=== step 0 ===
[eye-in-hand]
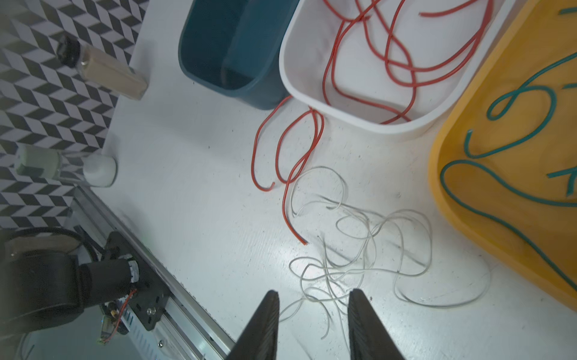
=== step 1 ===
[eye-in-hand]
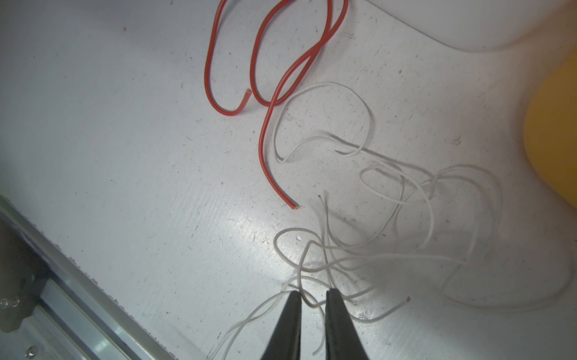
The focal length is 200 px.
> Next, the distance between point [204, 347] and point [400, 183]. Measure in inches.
7.6 inches
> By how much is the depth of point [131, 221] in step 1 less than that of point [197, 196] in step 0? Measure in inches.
5.8 inches
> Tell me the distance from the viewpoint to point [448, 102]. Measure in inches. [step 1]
5.2 inches
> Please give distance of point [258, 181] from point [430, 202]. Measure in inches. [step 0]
8.1 inches
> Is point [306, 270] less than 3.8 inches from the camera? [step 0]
nope
